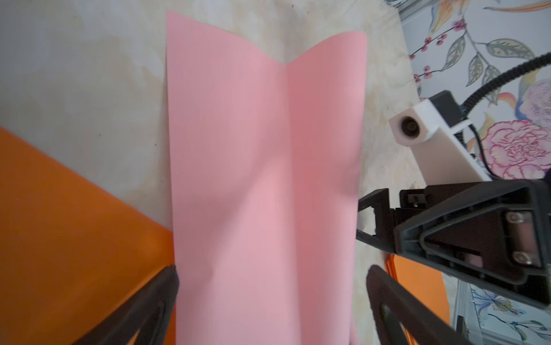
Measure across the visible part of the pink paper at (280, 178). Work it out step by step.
True span ≈ 13.4 cm
Endpoints: (171, 178), (357, 178)
Apparent span = 357 - 171 = 186 px
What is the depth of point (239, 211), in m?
0.130
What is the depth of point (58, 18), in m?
0.091
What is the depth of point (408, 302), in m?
0.070
